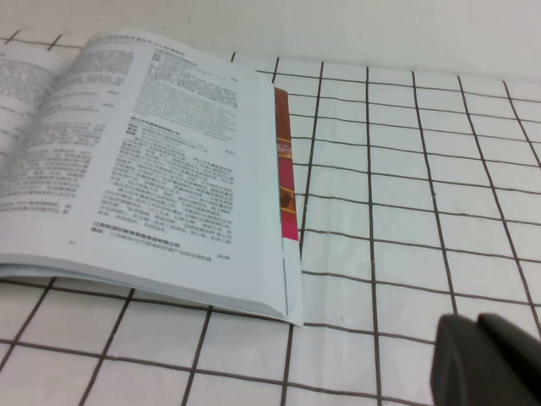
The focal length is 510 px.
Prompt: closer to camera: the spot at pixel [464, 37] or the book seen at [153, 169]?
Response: the book seen at [153, 169]

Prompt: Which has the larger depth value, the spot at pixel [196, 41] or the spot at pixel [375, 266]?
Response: the spot at pixel [196, 41]

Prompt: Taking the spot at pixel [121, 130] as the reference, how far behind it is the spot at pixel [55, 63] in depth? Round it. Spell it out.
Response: fifteen centimetres

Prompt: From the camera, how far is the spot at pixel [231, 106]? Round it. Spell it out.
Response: forty-five centimetres

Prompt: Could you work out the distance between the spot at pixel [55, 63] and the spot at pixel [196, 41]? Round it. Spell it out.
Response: sixteen centimetres

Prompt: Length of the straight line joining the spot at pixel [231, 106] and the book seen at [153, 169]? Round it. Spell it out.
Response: thirteen centimetres

